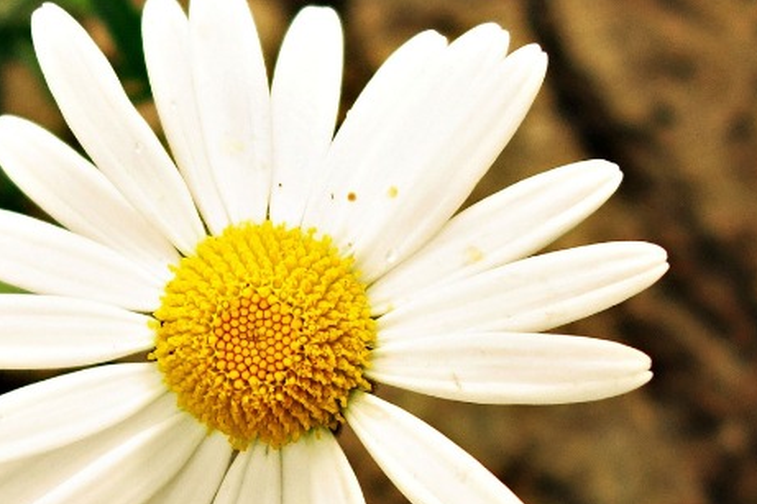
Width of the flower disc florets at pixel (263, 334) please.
1.4 centimeters or so.
